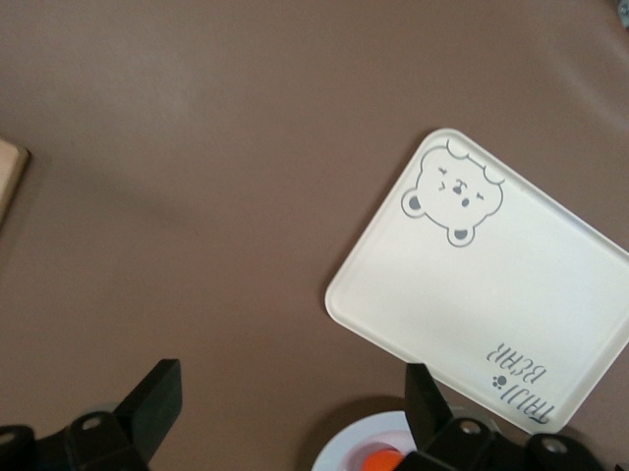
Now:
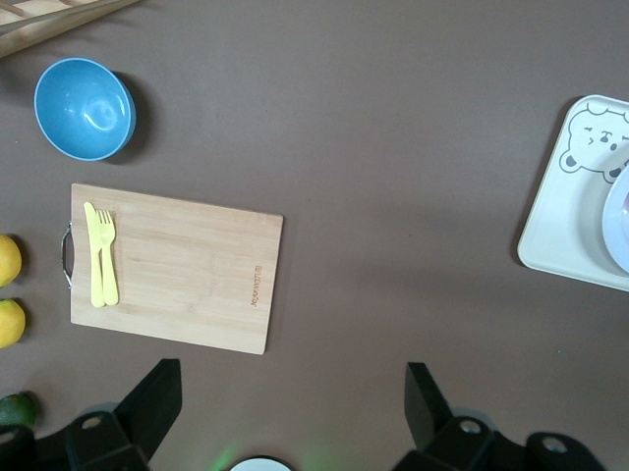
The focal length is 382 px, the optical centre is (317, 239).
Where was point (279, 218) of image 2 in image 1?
[14, 150]
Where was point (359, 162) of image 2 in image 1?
[153, 115]
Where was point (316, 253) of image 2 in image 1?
[64, 217]
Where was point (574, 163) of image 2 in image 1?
[418, 207]
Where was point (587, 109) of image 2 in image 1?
[446, 146]
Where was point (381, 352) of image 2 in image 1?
[120, 378]
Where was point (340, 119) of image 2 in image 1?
[143, 50]
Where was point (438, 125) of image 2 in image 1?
[268, 103]
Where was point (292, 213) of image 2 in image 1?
[43, 151]
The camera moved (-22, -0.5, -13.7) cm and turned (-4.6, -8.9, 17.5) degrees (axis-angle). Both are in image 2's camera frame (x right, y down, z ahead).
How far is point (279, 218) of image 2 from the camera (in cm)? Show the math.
Same point in image 1: (14, 150)
Lens distortion: small
With the camera's turn undone = (14, 150) rotated by (4.6, 8.9, -17.5) degrees = (82, 207)
Parallax in x = 82 − 279 = -197 px
Pixels from centre = 82 − 317 = -235 px
Depth = (focal length × move right − pixels from centre × move ahead) / parallax = (382 × (-22) − (-235) × (-13.7)) / (-197) = (-8404 − 3219.5) / (-197) = -11623.5 / (-197) = 59.0 cm
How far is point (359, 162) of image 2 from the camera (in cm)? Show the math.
Same point in image 1: (153, 115)
Lens distortion: small
With the camera's turn undone = (153, 115) rotated by (4.6, 8.9, -17.5) degrees = (183, 134)
Parallax in x = 183 − 359 = -176 px
Pixels from centre = 183 − 317 = -134 px
Depth = (focal length × move right − pixels from centre × move ahead) / parallax = (382 × (-22) − (-134) × (-13.7)) / (-176) = (-8404 − 1835.8) / (-176) = -10239.8 / (-176) = 58.2 cm
